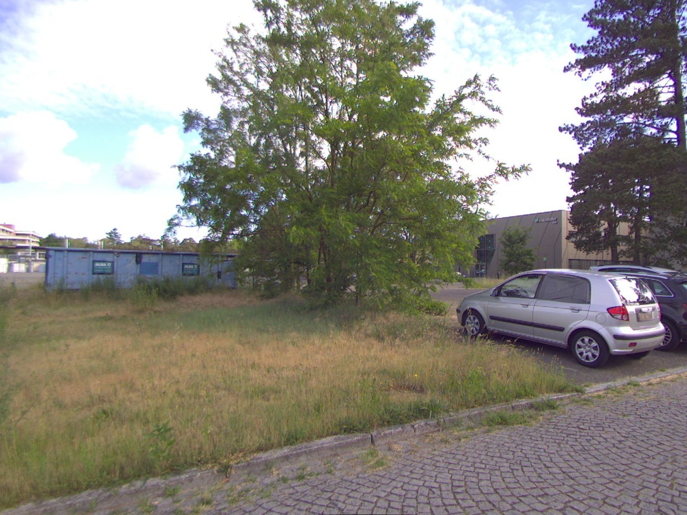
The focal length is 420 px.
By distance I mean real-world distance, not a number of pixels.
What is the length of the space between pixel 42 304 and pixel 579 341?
13905mm

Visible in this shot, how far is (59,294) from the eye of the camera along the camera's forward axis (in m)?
13.9

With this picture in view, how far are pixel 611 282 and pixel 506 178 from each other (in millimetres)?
4742

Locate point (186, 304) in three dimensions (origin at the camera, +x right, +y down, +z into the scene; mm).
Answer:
(-4490, 1292, 12434)

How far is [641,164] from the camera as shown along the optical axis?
19.5 meters

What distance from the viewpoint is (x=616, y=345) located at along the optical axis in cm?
622

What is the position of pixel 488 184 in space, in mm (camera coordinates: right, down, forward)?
(3857, -1860, 11026)

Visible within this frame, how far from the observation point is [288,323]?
900 centimetres

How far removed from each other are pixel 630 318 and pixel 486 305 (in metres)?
2.59

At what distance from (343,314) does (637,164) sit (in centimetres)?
1859

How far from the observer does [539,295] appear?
7325 millimetres

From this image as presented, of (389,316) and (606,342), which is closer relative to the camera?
(606,342)

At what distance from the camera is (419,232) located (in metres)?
9.59

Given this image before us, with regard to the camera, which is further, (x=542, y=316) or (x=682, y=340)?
(x=682, y=340)

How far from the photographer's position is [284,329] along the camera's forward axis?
8555 millimetres

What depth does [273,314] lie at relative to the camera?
10.1 m

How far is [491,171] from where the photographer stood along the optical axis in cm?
1057

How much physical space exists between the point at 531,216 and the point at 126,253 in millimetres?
61402

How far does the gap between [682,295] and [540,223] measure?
6020cm

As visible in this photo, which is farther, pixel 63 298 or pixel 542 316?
pixel 63 298

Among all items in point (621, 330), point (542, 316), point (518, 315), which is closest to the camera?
point (621, 330)

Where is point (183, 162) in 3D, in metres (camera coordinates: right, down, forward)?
(-5.00, -2.89, 13.66)

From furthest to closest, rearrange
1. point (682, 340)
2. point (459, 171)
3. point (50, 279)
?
point (50, 279) > point (459, 171) > point (682, 340)
